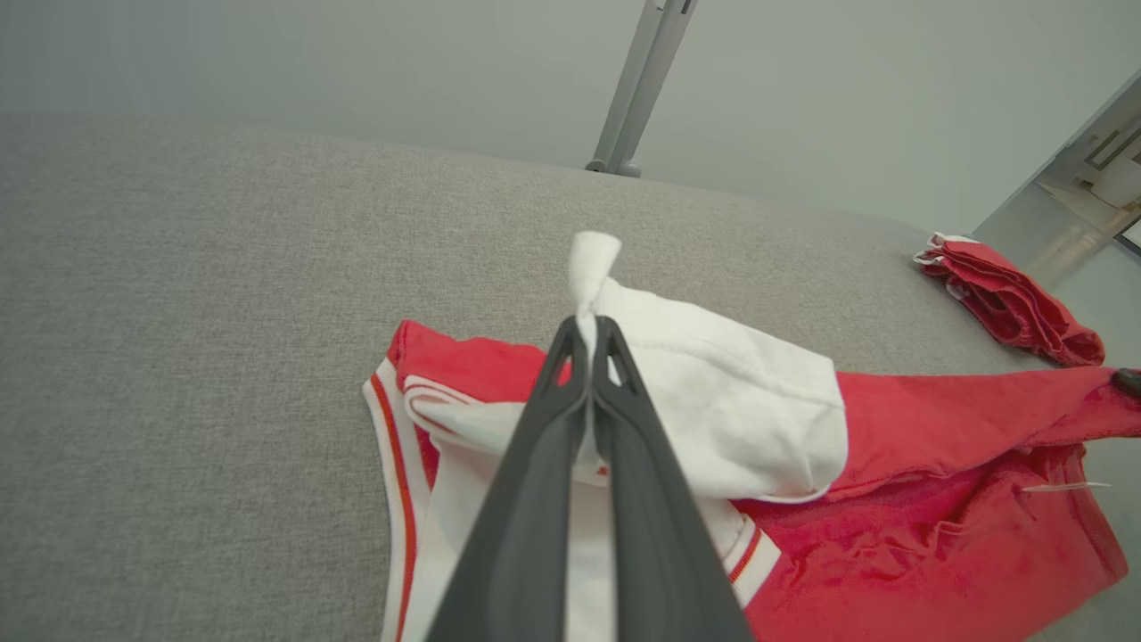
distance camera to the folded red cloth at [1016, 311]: 15.0 in.
